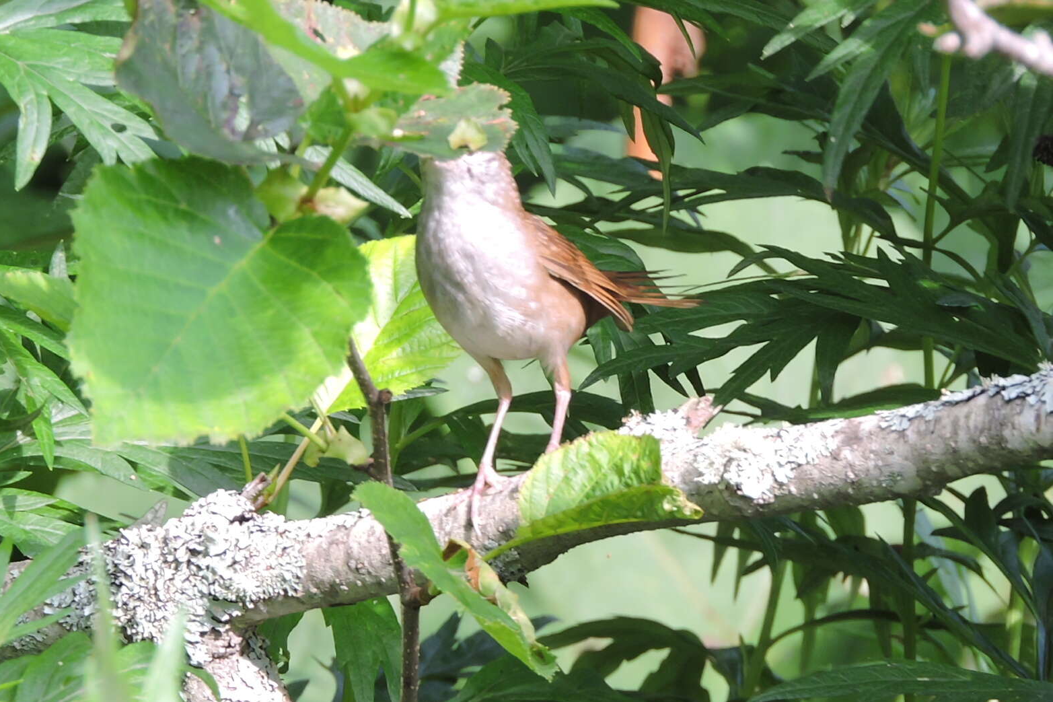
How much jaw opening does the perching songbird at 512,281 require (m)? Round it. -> About 0.04 m.
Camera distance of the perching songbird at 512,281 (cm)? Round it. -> About 52 cm.
